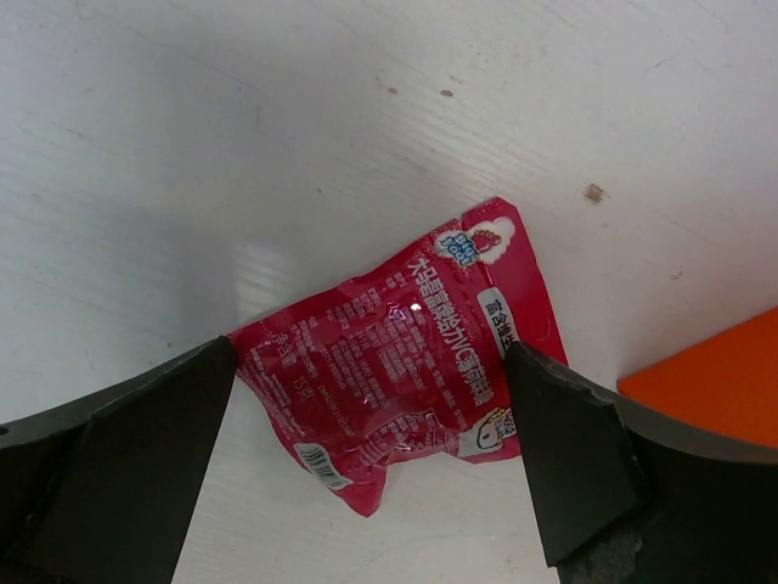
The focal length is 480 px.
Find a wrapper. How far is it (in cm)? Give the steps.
Pixel: (401, 352)
Edge pixels: (281, 442), (550, 303)
Size in the image = √((550 − 281)² + (442 − 303)²) = 303 px
Actual size ≈ 9.6 cm
Distance = focal length × actual size ÷ size in the image = 480 × 9.6 ÷ 303 = 15.2 cm
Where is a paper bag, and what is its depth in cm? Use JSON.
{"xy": [717, 378], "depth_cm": 15.4}
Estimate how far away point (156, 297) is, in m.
0.14
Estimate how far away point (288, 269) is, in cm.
14.4
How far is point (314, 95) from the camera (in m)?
0.13
